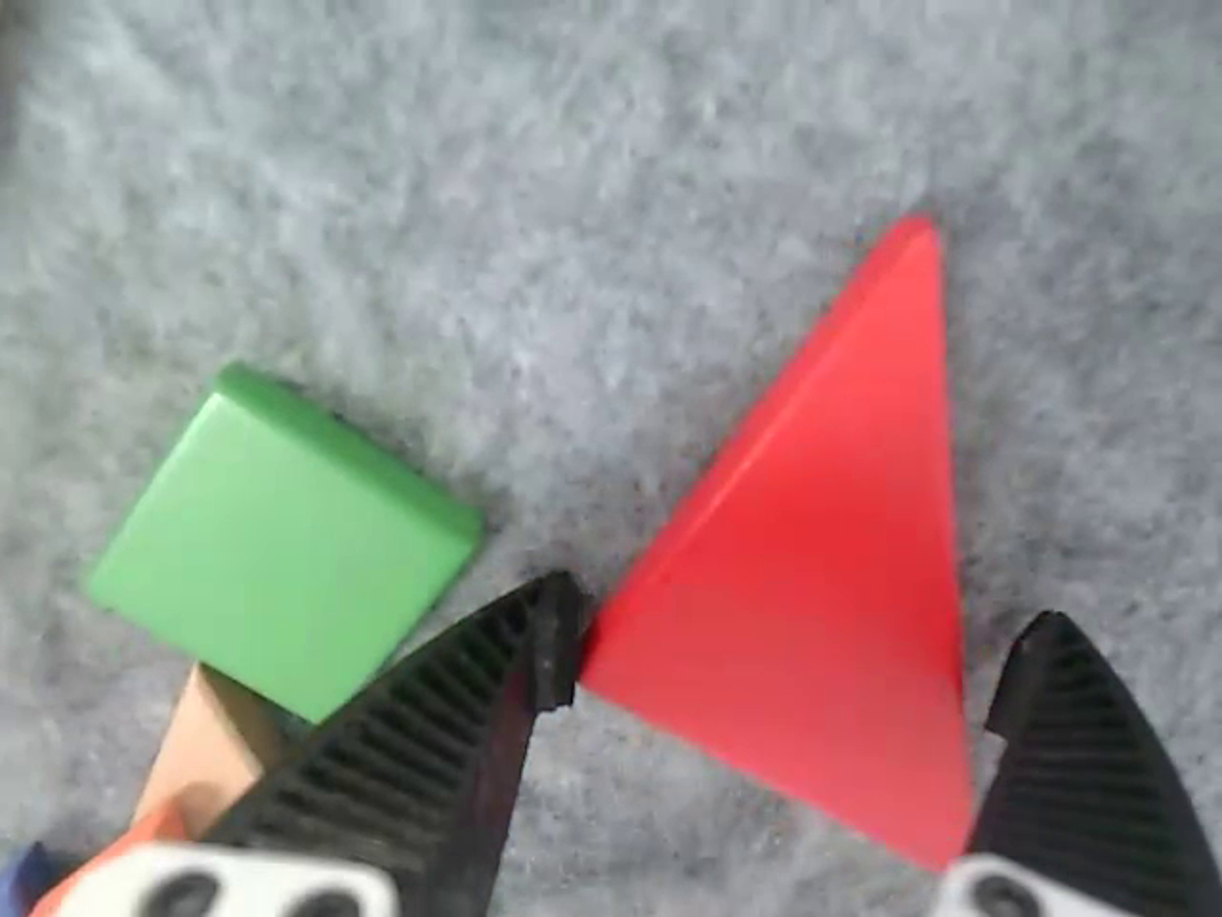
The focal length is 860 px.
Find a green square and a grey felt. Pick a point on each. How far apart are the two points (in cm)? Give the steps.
Green square: at (285, 537), depth: about 10.4 cm
Grey felt: at (573, 191), depth: about 9.5 cm
Difference across the image: about 5.3 cm
Depth difference = 10.4 - 9.5 = 0.9 cm
Total distance = sqrt(difference across the image^2 + depth difference^2) = sqrt(5.3^2 + 0.9^2) = 5.4 cm
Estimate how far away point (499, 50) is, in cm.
8.9
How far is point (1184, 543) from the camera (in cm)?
11.2
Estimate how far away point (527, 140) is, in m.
0.093
